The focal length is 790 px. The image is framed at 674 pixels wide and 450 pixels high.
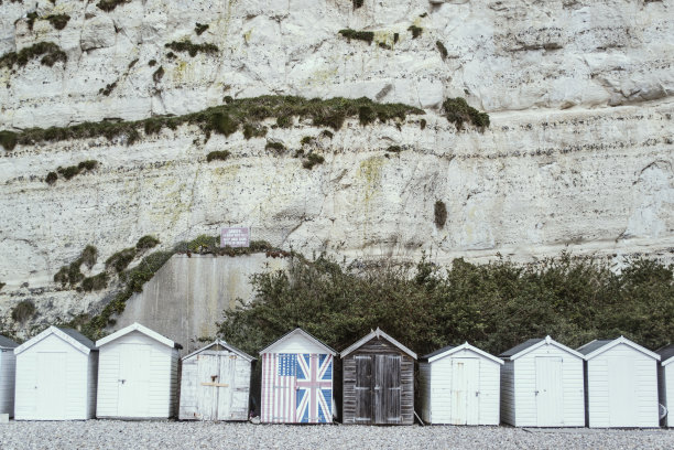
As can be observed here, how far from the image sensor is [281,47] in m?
38.8

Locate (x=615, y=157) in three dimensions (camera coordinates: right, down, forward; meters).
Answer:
(12.73, -3.10, 36.06)

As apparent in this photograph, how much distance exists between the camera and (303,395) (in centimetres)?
2167

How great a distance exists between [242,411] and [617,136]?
2339cm

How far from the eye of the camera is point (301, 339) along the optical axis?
2189 centimetres

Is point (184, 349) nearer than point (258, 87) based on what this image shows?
Yes

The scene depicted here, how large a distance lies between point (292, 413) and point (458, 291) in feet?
25.2

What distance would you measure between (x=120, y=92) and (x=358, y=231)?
46.0 ft

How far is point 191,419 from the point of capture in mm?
21484

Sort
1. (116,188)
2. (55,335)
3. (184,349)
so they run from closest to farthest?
1. (55,335)
2. (184,349)
3. (116,188)

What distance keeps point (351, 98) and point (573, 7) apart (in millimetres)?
12091

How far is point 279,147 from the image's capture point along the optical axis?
1362 inches

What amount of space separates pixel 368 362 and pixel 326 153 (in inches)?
587

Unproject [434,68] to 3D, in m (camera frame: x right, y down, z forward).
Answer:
(4.66, -7.45, 37.62)

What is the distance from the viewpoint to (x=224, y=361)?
21.8m

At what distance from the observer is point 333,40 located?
3866cm

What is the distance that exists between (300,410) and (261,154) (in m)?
15.5

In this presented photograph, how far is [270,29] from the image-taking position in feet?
127

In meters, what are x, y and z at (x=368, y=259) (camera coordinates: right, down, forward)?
(1.33, 1.47, 33.34)

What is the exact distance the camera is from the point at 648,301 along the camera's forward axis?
1084 inches

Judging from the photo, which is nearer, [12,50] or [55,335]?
[55,335]

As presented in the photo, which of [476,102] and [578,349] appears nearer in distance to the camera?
[578,349]

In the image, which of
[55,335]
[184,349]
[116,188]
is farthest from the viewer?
[116,188]
